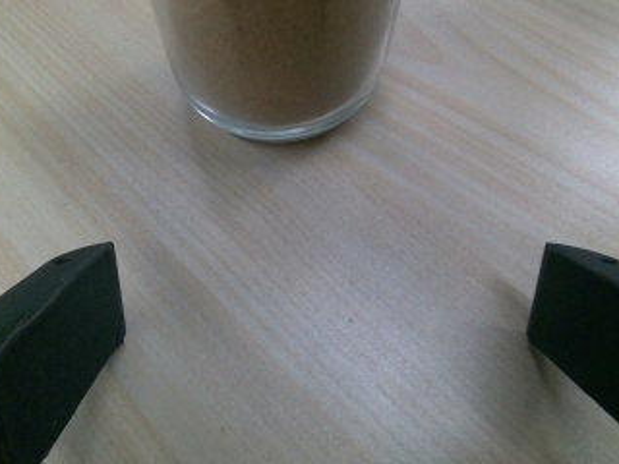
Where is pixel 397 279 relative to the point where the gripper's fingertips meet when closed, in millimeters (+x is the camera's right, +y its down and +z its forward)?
(26, 9, 28)

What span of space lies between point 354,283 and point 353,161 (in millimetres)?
49

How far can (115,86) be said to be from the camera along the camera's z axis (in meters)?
0.176

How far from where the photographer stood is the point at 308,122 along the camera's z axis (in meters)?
0.155

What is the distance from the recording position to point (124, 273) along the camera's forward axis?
13.8 centimetres

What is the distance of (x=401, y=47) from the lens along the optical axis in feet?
0.626

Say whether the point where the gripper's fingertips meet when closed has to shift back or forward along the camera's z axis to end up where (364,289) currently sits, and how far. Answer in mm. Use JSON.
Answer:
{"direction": "forward", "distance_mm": 26}

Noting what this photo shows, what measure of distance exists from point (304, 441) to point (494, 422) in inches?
2.14

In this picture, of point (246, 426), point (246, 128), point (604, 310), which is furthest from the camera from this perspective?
point (246, 128)

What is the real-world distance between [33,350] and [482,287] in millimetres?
126

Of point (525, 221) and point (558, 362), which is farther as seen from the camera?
point (525, 221)

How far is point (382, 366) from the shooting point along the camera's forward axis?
12.8 centimetres

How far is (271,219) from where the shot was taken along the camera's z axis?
149mm

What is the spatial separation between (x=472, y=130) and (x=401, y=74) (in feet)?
0.131

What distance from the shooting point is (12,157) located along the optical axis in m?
0.158

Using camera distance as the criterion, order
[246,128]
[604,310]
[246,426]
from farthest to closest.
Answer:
[246,128] → [246,426] → [604,310]

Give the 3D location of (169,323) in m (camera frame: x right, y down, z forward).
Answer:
(-0.044, 0.029, 0.131)

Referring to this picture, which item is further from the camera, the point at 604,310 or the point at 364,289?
the point at 364,289

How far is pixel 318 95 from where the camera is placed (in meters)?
0.145

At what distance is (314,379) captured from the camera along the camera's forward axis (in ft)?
0.410

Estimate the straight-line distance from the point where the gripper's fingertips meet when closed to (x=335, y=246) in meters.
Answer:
0.033

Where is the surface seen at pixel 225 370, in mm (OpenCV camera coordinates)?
(-25, 42, 125)

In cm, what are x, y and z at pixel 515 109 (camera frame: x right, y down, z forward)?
(8.4, -5.0, 17.5)

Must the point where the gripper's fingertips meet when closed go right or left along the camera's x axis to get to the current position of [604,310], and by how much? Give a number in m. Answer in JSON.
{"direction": "right", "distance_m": 0.054}

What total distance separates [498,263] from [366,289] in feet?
0.150

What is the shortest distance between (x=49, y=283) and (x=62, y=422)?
0.026m

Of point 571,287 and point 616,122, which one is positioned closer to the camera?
point 571,287
